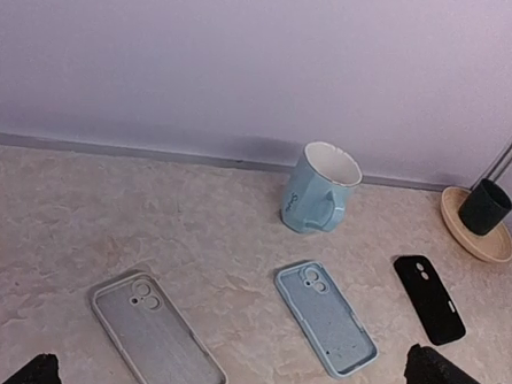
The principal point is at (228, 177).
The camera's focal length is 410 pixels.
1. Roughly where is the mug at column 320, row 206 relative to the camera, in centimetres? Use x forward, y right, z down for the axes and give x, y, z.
[50.2, 11.6, 3.6]
